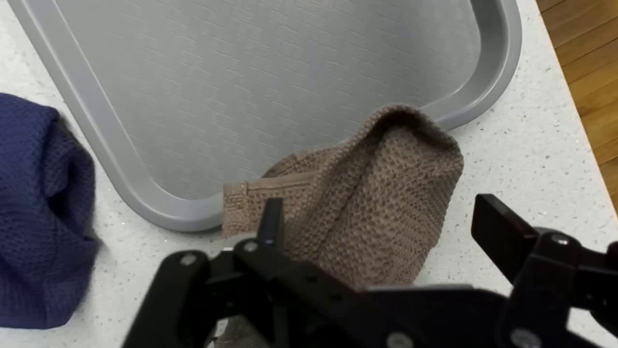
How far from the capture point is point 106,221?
0.284 meters

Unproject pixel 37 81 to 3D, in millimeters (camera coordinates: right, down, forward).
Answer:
(-202, -65, 260)

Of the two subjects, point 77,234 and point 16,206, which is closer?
point 16,206

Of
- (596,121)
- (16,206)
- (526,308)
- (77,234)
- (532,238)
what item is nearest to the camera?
(526,308)

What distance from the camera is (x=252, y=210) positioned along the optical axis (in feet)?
0.736

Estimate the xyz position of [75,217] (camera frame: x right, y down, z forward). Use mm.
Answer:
(-176, 35, 261)

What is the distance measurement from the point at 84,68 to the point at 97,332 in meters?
0.221

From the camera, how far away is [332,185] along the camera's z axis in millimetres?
212

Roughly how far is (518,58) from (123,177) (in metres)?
0.289

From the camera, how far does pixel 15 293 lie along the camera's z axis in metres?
0.239

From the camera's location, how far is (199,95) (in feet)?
0.848

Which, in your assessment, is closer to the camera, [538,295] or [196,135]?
[538,295]

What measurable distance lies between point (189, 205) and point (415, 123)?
178 mm

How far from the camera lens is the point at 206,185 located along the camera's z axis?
0.899ft

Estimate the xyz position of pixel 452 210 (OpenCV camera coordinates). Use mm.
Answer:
(110, 32, 278)

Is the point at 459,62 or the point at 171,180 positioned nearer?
the point at 459,62

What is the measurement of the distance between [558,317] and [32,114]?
0.296 meters

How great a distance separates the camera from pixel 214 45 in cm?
25.1

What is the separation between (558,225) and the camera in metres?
0.279

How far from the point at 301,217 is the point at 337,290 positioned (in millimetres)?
112

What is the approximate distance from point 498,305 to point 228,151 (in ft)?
0.711

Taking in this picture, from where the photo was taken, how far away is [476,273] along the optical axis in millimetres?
289

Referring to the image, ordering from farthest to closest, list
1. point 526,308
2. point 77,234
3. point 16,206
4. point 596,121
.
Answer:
point 596,121 → point 77,234 → point 16,206 → point 526,308
